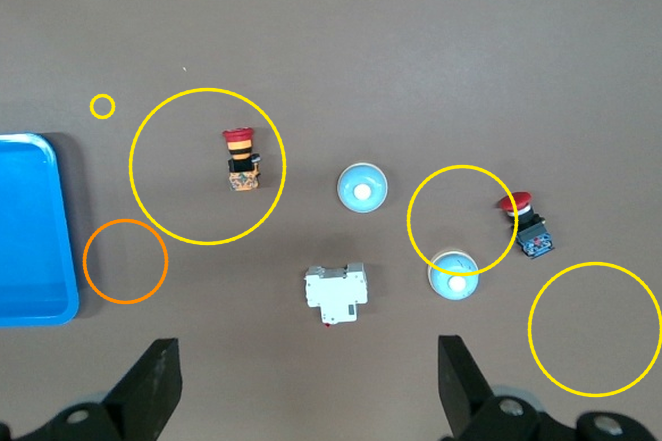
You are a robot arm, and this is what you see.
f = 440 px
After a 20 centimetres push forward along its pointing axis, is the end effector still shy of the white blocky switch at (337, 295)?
yes
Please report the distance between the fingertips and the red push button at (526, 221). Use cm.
44.6
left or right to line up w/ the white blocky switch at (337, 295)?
right
